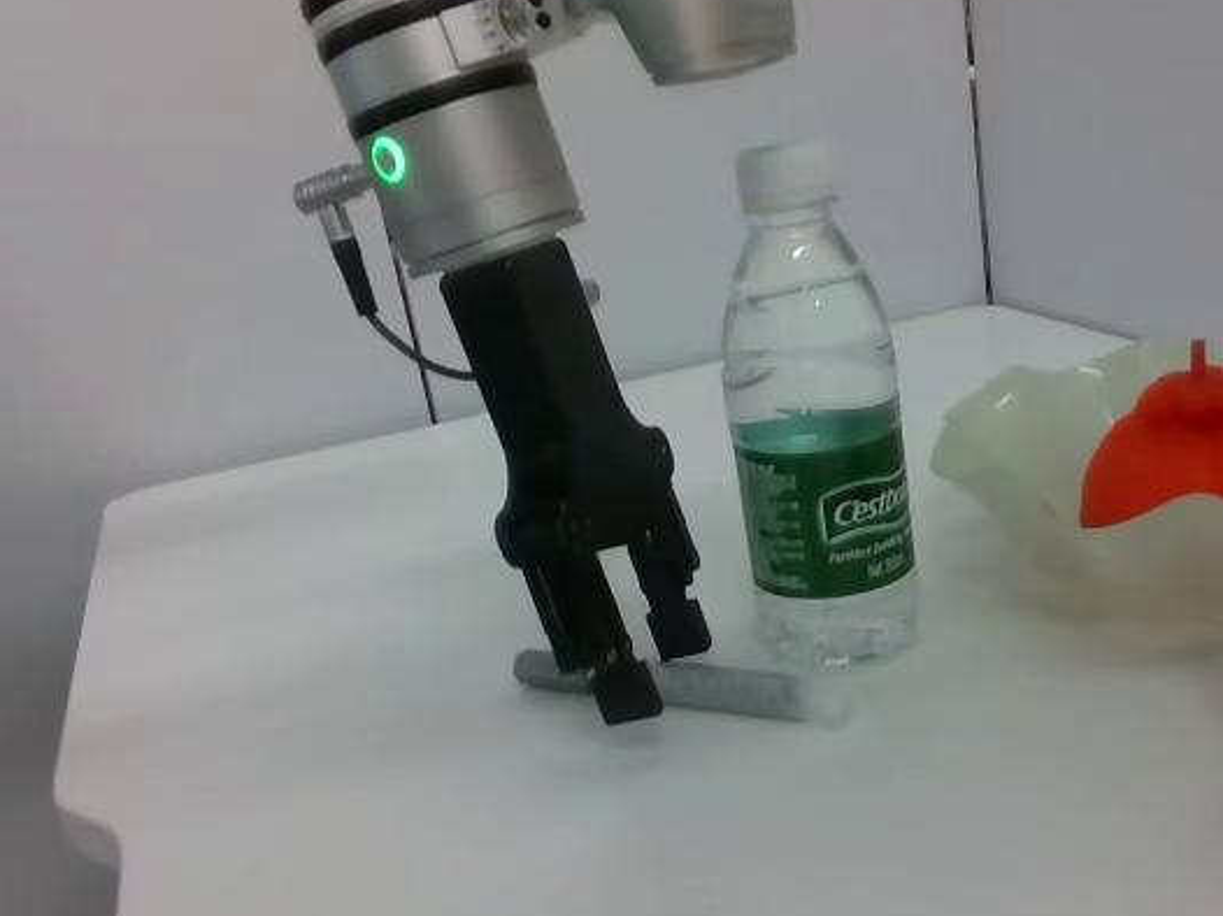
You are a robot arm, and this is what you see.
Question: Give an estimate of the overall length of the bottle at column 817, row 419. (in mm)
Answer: about 176 mm

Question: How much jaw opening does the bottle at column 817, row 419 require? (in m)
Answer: about 0.058 m

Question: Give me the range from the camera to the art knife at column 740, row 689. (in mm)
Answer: about 467 mm

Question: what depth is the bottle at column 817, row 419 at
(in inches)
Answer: about 18.3 in

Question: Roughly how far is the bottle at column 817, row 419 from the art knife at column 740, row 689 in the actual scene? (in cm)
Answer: about 9.3 cm

